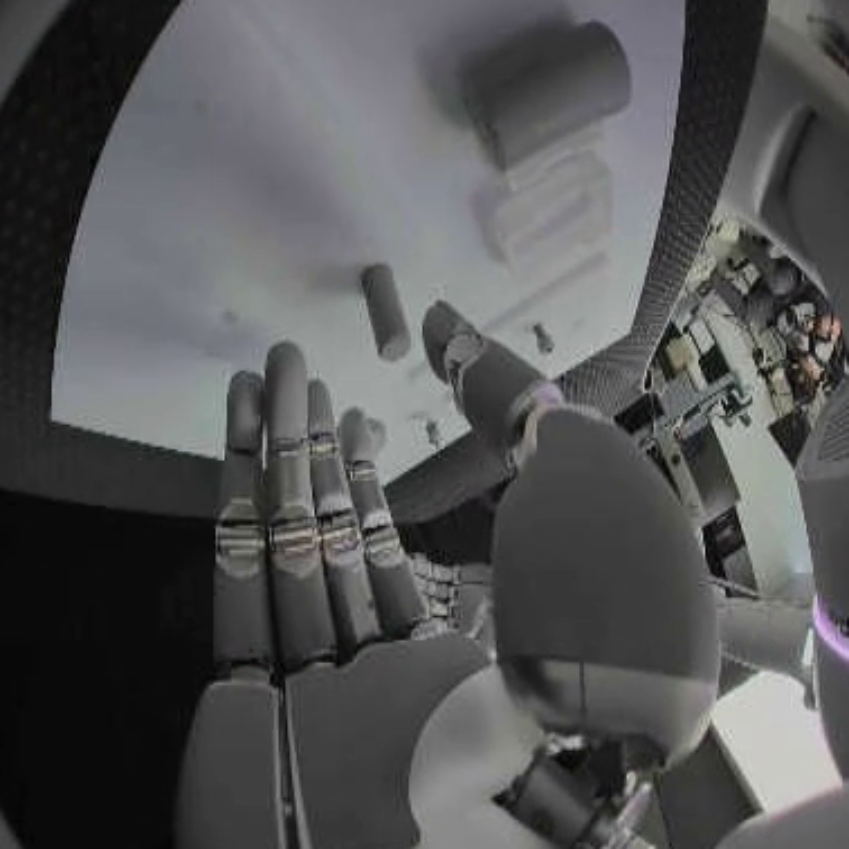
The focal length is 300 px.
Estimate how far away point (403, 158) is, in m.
0.102
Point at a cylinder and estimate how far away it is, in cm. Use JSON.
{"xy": [378, 281], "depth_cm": 13.1}
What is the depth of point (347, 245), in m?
0.126
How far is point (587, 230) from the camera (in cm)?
16.4
